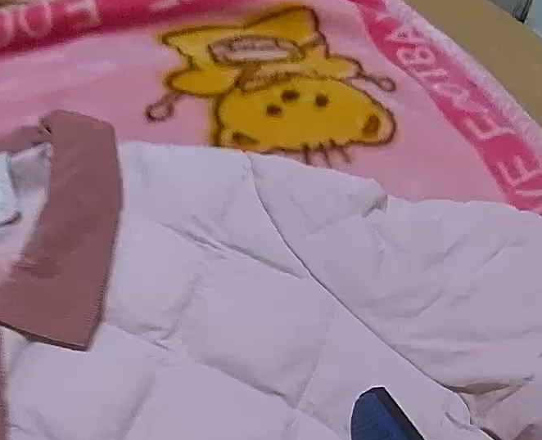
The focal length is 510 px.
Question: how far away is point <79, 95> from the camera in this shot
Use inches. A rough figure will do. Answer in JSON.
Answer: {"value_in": 16}

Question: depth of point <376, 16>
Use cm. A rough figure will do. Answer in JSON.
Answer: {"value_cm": 52}

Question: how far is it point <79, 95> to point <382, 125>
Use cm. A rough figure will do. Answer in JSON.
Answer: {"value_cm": 26}

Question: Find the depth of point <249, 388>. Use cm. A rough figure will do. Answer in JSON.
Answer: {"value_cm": 24}

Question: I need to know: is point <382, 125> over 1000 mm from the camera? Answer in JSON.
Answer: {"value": false}

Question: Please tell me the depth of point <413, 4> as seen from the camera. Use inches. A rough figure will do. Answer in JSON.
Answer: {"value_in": 24}

